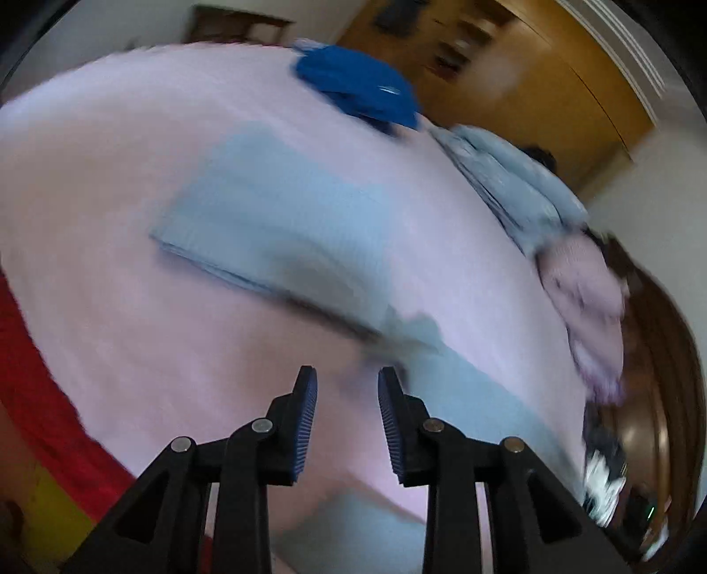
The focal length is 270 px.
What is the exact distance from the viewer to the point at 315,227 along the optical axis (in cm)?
23.4

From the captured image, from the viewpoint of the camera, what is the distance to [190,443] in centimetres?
6.4

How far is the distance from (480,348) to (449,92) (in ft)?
7.300

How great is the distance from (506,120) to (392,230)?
2.152 meters

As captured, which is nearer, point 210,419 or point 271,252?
point 210,419

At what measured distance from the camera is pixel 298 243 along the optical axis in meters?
0.219

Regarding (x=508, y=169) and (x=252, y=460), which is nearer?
(x=252, y=460)

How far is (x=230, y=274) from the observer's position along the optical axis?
0.191m

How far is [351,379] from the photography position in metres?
0.212

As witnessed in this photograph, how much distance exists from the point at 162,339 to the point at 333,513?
169mm

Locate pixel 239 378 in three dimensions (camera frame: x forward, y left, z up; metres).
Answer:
(0.165, 0.069, -0.049)

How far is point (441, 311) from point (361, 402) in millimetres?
169

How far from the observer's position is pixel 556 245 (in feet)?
2.497

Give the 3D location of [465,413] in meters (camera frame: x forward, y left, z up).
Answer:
(0.262, -0.135, -0.121)

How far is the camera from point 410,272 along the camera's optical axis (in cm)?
32.1

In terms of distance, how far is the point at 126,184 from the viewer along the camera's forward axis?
0.547ft

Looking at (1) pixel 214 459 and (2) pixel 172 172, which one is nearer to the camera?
(1) pixel 214 459

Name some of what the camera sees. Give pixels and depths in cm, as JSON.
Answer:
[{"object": "garment", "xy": [274, 220], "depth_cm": 21.3}]
